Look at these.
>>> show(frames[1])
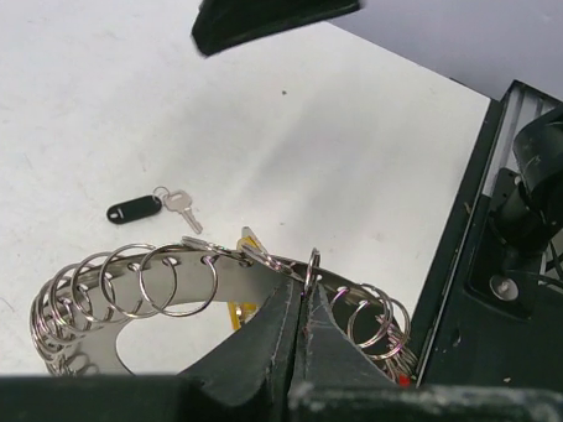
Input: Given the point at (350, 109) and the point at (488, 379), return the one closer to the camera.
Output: The point at (488, 379).
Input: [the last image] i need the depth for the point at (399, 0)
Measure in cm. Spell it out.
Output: Seventy-one centimetres.
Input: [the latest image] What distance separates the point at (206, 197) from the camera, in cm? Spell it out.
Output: Forty-eight centimetres.
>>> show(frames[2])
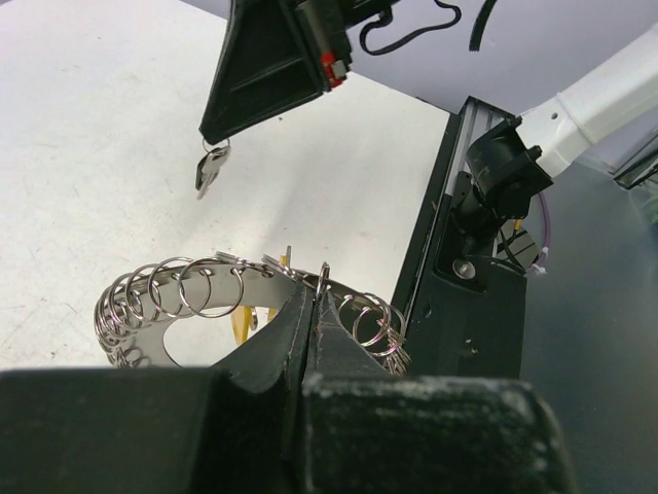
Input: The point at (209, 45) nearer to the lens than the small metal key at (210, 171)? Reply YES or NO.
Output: NO.
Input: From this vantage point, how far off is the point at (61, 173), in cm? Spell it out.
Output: Forty-seven centimetres.
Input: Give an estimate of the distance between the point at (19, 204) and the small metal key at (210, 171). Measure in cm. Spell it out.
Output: Thirty centimetres.
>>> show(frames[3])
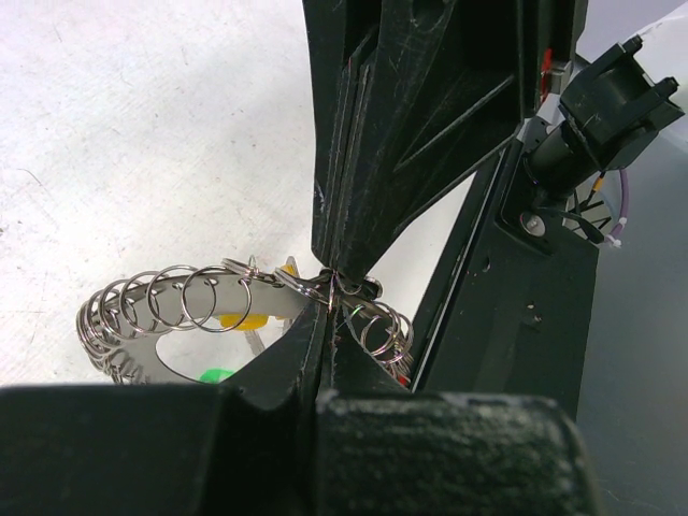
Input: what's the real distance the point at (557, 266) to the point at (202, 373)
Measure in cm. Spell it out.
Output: Thirty-five centimetres.
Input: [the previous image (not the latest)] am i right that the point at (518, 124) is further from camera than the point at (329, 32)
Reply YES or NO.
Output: YES.
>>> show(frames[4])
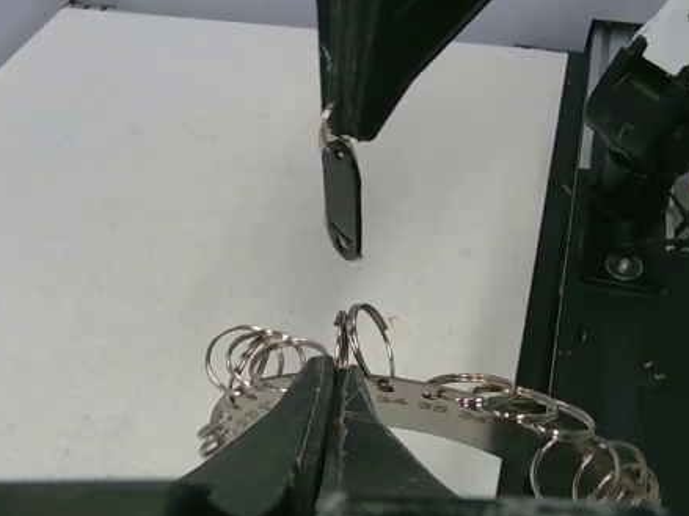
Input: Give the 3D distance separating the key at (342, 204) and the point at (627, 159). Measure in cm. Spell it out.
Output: Thirty-six centimetres.
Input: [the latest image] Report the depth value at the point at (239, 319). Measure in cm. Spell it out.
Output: Fifty-three centimetres.
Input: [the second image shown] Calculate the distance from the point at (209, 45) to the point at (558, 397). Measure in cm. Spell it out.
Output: Seventy-one centimetres.
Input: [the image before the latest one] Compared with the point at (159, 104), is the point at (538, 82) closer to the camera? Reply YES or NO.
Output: YES.
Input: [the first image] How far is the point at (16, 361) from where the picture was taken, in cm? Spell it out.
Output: Thirty-six centimetres.
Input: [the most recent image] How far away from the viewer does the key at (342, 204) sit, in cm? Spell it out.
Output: Twenty-three centimetres.
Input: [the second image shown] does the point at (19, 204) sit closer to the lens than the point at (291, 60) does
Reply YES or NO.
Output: NO.
